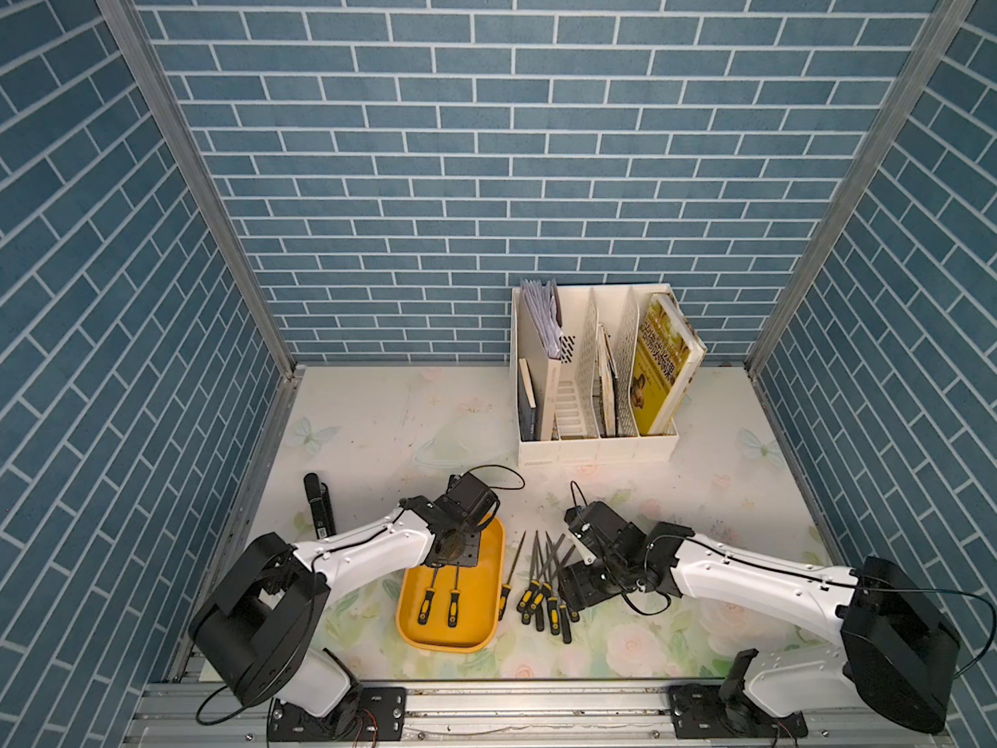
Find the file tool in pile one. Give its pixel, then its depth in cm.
(534, 588), 86.7 cm
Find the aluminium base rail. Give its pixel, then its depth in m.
(570, 732), 0.741 m
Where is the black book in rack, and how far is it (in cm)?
(529, 417), 93.3 cm
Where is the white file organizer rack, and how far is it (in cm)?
(596, 367), 93.2 cm
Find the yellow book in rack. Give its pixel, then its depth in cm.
(670, 353), 93.8 cm
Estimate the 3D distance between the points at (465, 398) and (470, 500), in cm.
48.9
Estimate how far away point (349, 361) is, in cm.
127.7
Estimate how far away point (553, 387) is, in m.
0.86
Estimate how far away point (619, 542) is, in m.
0.66
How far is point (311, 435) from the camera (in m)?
1.10
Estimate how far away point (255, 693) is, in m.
0.43
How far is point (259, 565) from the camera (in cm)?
45.9
